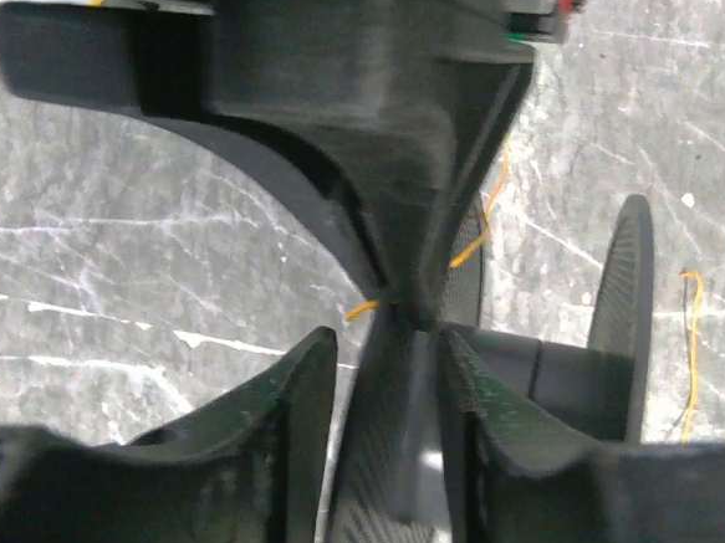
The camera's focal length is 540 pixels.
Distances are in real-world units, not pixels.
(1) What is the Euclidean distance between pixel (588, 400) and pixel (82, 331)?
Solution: 381 millimeters.
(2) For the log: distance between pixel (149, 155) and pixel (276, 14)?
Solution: 402 millimeters.
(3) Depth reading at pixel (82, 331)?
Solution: 422 millimeters.
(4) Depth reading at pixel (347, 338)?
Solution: 404 millimeters.
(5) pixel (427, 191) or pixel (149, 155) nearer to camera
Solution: Pixel (427, 191).
